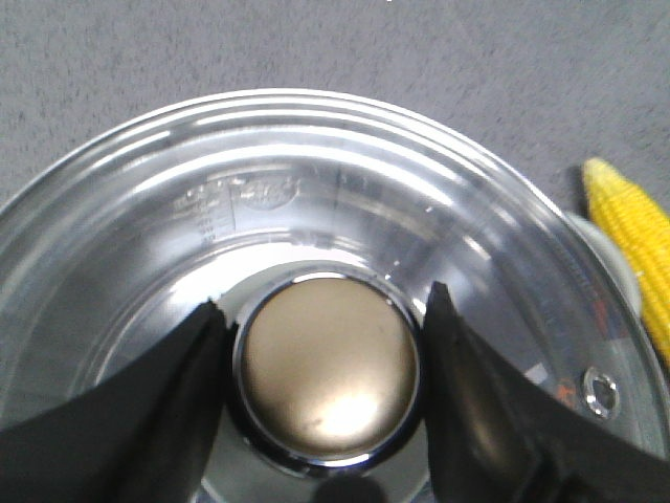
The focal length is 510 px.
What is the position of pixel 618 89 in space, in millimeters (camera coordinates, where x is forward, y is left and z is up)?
(448, -244, 120)

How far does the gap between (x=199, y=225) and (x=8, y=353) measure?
0.088 meters

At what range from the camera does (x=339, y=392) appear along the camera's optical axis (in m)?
0.101

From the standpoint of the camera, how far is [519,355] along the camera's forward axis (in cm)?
21.2

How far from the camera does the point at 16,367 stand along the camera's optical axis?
183mm

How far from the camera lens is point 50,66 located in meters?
0.386

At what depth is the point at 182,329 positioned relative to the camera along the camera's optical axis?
0.099m

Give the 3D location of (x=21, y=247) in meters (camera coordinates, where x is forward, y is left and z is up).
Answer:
(0.184, 0.112, -0.007)

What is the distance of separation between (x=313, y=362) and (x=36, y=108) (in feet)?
1.163

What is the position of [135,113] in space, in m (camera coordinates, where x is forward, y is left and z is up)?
(0.378, 0.146, 0.084)

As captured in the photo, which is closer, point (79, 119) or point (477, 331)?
point (477, 331)

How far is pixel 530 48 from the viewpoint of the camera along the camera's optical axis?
45.8 cm

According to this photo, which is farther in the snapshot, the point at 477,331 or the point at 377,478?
the point at 477,331

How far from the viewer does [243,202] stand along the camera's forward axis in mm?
237

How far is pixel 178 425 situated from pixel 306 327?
3.2cm

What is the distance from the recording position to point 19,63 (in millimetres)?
384

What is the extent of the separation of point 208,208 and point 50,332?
7.9 cm

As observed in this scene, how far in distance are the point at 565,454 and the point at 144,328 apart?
20.6 cm

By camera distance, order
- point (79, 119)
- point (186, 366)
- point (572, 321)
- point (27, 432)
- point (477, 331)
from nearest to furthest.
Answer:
point (27, 432) < point (186, 366) < point (572, 321) < point (477, 331) < point (79, 119)

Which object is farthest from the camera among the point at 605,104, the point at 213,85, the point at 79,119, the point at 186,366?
the point at 605,104

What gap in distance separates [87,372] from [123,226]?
6.3cm

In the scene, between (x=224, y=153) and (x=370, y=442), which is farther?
(x=224, y=153)

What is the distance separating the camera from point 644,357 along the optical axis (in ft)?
0.601
